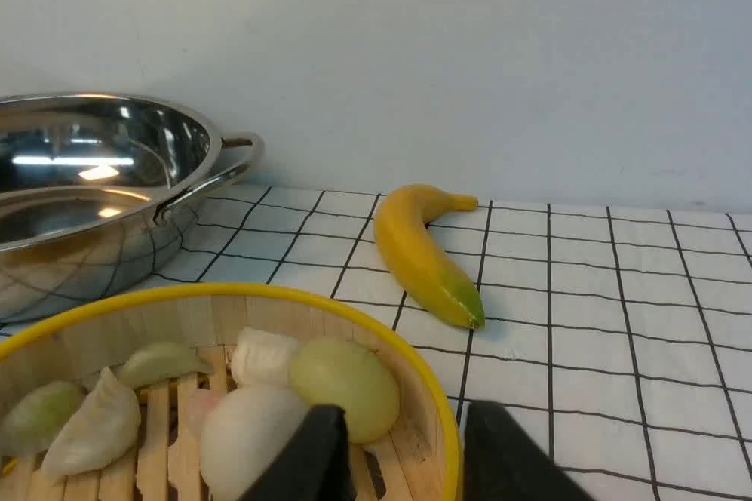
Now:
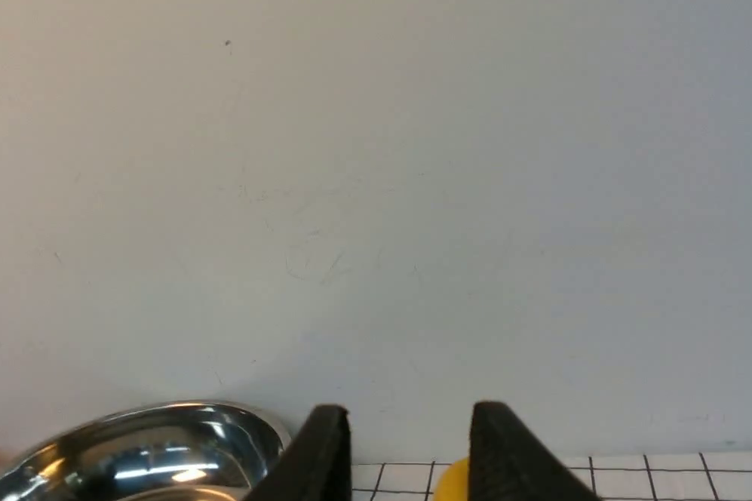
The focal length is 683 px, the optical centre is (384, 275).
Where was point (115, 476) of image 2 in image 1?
[13, 160]
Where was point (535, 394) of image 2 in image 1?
[503, 124]
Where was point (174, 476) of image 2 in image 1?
[82, 172]
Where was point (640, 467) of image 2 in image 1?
[601, 215]
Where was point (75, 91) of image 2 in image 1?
out of view
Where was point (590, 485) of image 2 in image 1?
[546, 226]
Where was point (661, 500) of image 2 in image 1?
[619, 244]
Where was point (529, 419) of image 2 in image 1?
[492, 154]
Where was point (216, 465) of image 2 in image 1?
[131, 161]
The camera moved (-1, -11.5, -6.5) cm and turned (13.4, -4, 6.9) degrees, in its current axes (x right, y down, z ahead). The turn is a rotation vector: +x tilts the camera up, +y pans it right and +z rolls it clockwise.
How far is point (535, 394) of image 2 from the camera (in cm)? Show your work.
Match in image 1: (503, 124)
Lens distortion: small
Without the rotation = (503, 124) rotated by (-13.4, 4, -6.9) degrees = (540, 269)
Disparity in y = 269 − 394 = -125 px
Pixels from centre = 269 − 275 = -6 px
Depth = (focal length × move down − pixels from centre × move ahead) ÷ disparity = (683 × (-11.5) − (-6) × (-6.5)) ÷ (-125) = (-7854.5 − 39) ÷ (-125) = -7893.5 ÷ (-125) = 63.1 cm
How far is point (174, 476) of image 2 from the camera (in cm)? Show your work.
Match in image 1: (82, 172)
Lens distortion: small
Without the rotation = (82, 172) rotated by (-13.4, 4, -6.9) degrees = (138, 366)
Disparity in y = 366 − 476 = -110 px
Pixels from centre = 366 − 275 = 91 px
Depth = (focal length × move down − pixels from centre × move ahead) ÷ disparity = (683 × (-11.5) − 91 × (-6.5)) ÷ (-110) = (-7854.5 − (-591.5)) ÷ (-110) = -7263 ÷ (-110) = 66.0 cm
